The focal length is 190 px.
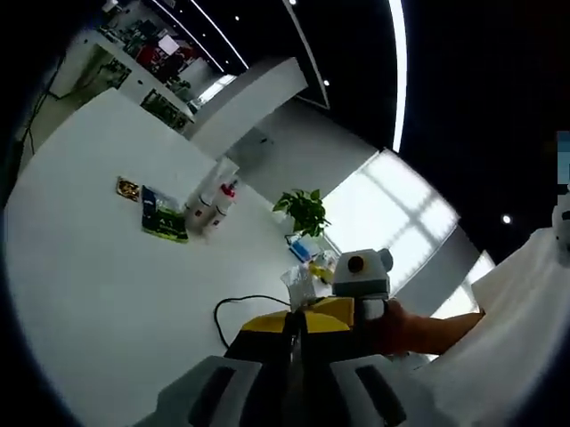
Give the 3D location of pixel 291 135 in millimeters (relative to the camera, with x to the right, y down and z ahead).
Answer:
(-35, -1624, 3152)

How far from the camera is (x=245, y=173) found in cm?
322.2

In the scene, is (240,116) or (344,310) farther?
(240,116)

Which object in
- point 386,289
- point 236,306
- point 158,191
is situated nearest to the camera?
point 386,289

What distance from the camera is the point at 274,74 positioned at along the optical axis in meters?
2.128

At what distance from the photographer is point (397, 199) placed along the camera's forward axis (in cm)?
244.4

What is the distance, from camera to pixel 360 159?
8.928 ft

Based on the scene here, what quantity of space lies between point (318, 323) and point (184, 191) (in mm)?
549

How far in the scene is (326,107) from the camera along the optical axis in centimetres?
300.8

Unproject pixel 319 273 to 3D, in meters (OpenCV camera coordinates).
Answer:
(0.144, 0.273, 1.030)

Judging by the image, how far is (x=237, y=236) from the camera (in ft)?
1.992

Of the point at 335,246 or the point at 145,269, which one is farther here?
the point at 335,246

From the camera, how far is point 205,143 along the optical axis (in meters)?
2.419

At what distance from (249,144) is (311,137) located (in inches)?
47.22

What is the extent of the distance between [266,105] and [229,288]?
296.3cm

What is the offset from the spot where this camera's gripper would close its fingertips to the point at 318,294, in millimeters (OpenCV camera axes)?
(118, 275, 705)

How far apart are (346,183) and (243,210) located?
86.95 inches

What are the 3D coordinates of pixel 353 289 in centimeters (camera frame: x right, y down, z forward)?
(7.7, 8.4, 22.6)

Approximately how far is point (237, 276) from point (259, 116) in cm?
290.0

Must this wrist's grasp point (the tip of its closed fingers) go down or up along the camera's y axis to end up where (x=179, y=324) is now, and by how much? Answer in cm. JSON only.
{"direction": "down", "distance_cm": 8.8}

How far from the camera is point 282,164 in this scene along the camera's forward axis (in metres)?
3.062

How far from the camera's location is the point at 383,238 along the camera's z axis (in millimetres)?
2408

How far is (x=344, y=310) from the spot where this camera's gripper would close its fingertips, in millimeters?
49

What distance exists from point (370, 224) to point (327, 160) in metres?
1.220

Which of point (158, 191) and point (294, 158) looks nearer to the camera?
point (158, 191)

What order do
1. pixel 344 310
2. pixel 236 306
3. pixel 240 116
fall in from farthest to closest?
pixel 240 116 → pixel 236 306 → pixel 344 310

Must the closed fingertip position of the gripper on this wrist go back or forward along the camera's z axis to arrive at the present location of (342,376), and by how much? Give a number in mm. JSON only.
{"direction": "back", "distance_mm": 77}
